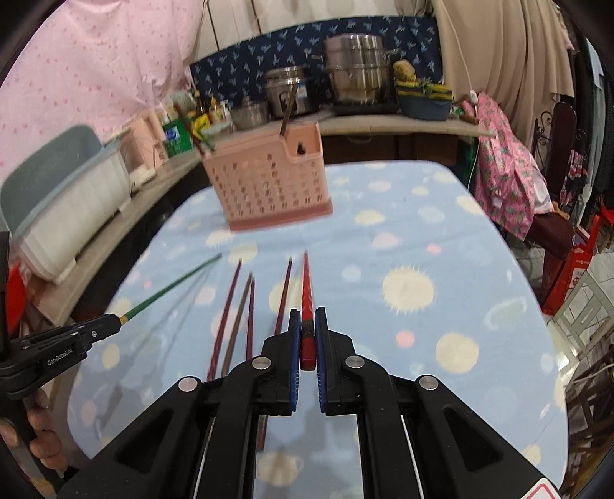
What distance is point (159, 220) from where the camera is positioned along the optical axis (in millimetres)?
693

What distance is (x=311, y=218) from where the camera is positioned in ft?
1.275

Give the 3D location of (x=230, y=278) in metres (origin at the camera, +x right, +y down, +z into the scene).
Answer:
(-0.110, 0.029, 0.322)

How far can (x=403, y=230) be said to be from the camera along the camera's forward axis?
1.067 feet

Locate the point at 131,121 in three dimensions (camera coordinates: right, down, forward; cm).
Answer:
(-67.8, -52.2, 60.4)

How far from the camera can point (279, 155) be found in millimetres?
318

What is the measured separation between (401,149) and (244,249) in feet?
2.565

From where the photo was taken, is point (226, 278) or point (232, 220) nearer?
point (226, 278)

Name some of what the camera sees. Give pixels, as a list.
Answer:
- bright red chopstick (307,284)

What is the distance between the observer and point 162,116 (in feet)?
3.056

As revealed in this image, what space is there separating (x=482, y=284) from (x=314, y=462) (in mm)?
263

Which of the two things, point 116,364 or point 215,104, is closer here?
point 116,364

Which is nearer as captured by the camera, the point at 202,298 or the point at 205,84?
the point at 202,298

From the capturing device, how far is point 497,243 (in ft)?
0.884

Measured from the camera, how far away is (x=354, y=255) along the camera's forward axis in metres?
0.309

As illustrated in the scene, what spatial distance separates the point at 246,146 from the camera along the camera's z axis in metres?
0.307

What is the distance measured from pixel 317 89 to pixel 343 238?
1183 millimetres

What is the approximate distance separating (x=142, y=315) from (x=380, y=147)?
91.7 centimetres
